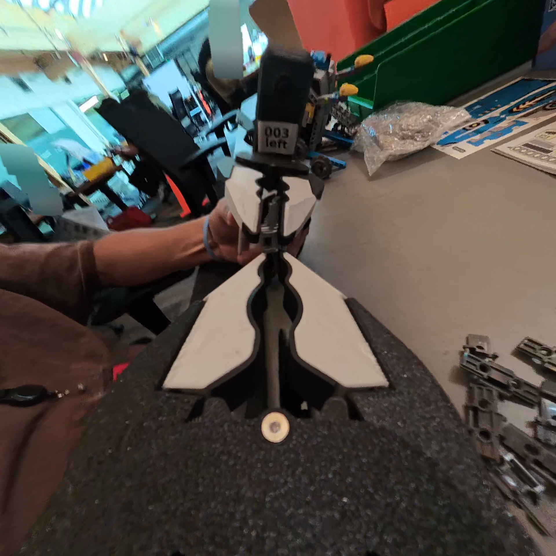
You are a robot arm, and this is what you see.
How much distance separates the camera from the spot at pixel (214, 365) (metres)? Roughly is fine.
0.07 metres

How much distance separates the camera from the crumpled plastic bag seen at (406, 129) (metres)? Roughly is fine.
0.32 metres

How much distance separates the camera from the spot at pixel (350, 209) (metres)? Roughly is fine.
0.32 metres

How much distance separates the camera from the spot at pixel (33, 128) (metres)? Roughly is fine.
4.41 metres

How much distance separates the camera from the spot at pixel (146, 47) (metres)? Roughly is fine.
4.82 metres

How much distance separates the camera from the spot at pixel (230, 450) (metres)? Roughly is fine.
0.05 metres

